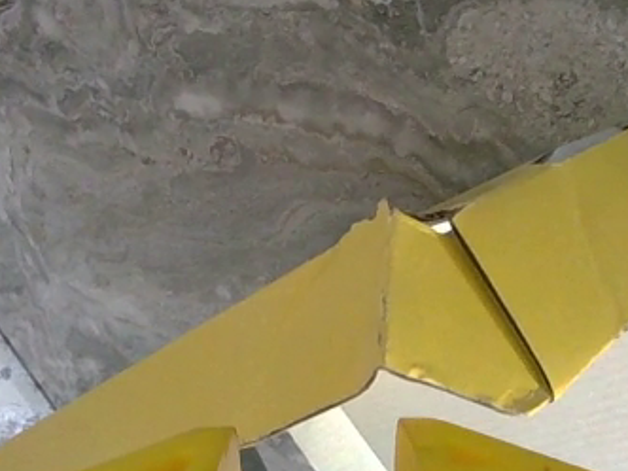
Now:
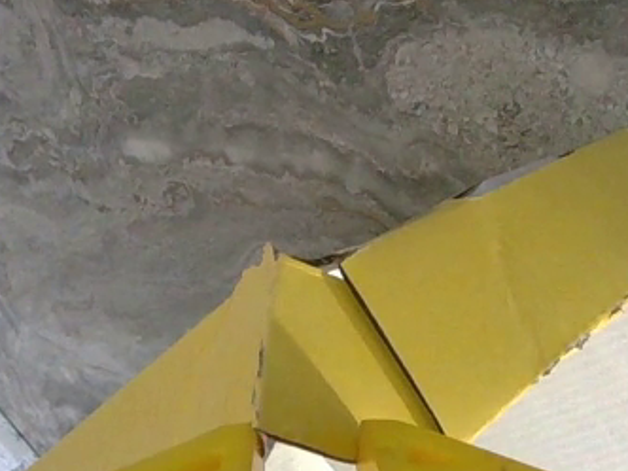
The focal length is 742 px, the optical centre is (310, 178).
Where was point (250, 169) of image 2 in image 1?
[301, 128]
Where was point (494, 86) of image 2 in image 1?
[553, 55]
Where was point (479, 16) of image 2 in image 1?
out of view
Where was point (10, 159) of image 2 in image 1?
[59, 108]
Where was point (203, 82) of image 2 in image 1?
[263, 39]
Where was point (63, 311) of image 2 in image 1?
[96, 262]
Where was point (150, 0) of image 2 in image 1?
out of view
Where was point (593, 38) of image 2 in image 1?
out of view
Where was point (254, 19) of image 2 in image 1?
out of view
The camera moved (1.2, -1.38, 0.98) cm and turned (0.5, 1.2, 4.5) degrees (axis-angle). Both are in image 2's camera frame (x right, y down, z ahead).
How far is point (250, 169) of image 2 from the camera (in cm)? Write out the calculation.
Match in image 1: (301, 128)
Lens distortion: small
Without the rotation = (301, 128) rotated by (-0.5, -1.2, -4.5) degrees = (282, 136)
Shift in y = 136 − 169 = -33 px
Pixels from centre = 136 − 178 = -42 px
Depth = (focal length × move down − pixels from centre × move ahead) / shift = (742 × (-1.38) − (-42) × 0.98) / (-33) = (-1023.96 − (-41.16)) / (-33) = -982.8 / (-33) = 29.8 cm
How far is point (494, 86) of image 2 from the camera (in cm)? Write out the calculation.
Match in image 1: (553, 55)
Lens distortion: small
Without the rotation = (553, 55) rotated by (-0.5, -1.2, -4.5) degrees = (526, 44)
Shift in y = 44 − 86 = -42 px
Pixels from centre = 44 − 178 = -134 px
Depth = (focal length × move down − pixels from centre × move ahead) / shift = (742 × (-1.38) − (-134) × 0.98) / (-42) = (-1023.96 − (-131.32)) / (-42) = -892.64 / (-42) = 21.3 cm
